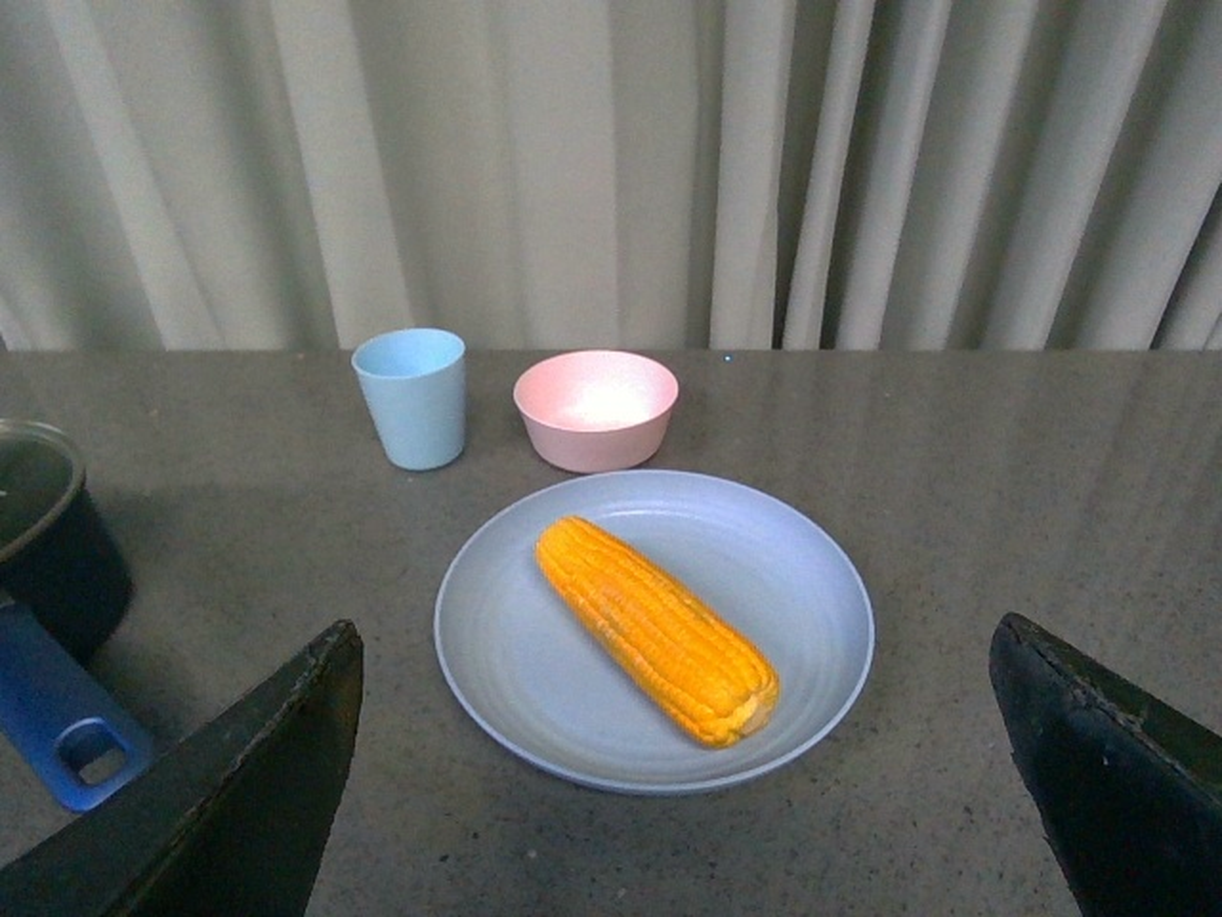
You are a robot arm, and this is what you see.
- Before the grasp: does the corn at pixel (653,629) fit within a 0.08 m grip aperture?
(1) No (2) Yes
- (2) Yes
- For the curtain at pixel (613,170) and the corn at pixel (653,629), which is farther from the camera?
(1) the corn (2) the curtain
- (2) the curtain
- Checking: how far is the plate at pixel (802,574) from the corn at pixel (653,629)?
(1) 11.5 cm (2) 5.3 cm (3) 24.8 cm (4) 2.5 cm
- (1) 11.5 cm
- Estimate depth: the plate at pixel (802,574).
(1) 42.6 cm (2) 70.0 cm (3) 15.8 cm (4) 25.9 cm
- (1) 42.6 cm
